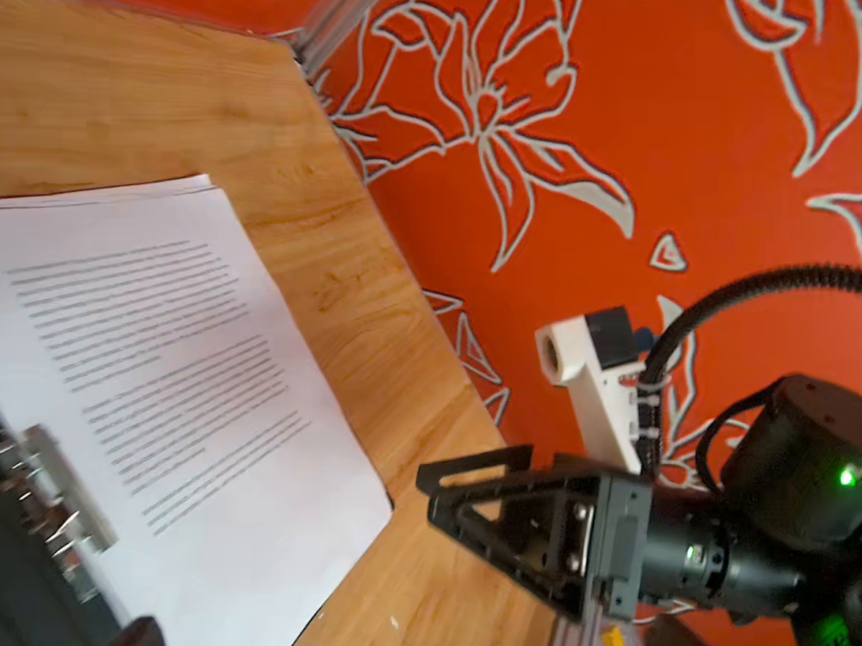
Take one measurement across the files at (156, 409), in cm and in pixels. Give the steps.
Physical size ≈ 20.4 cm
Opposite edges: (51, 475), (296, 324)
Size in the image = √((296 - 51)² + (475 - 324)²) = 288 px
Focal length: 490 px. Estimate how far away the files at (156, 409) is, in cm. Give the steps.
Distance = focal length · physical size / size in the image = 490 · 20.4 / 288 = 34.7 cm
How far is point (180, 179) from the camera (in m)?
0.394
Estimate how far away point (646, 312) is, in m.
0.582
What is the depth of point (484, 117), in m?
0.594
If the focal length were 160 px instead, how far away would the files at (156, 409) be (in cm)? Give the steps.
Distance = focal length · physical size / size in the image = 160 · 20.4 / 288 = 11.3 cm
